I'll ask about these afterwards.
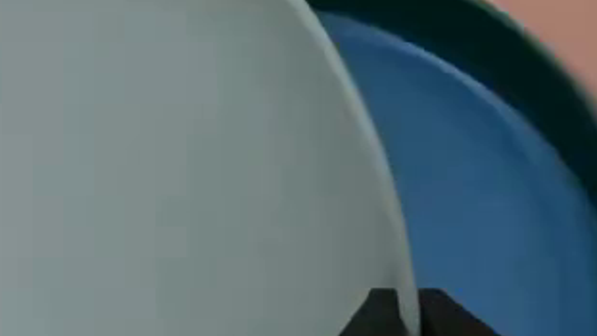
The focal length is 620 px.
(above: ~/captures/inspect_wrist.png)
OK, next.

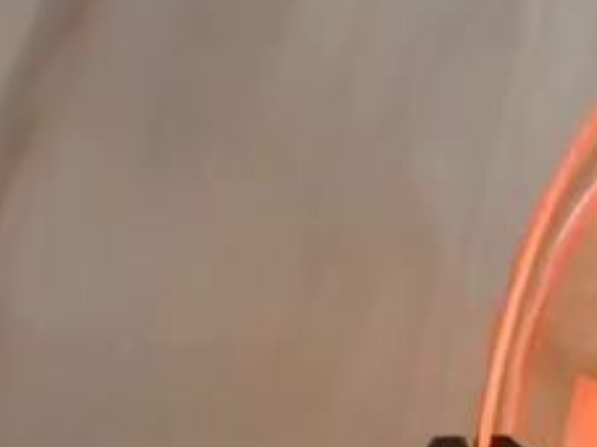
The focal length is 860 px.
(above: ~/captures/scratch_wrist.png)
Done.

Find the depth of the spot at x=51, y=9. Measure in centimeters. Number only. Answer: 21.9
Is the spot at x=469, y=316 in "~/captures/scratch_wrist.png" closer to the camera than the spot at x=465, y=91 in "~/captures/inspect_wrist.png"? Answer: nope
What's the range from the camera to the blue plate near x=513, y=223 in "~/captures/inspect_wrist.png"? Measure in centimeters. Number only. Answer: 20.7
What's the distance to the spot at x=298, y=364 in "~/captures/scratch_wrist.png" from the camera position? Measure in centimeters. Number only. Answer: 22.7
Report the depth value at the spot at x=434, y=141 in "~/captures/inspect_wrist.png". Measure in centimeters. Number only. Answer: 21.3
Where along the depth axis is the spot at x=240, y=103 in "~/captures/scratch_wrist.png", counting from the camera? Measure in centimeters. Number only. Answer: 23.1
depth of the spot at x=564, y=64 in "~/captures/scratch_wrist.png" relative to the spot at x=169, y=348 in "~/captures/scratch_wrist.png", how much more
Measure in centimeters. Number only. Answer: 5.1
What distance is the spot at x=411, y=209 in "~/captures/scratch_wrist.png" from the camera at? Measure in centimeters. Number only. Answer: 24.4
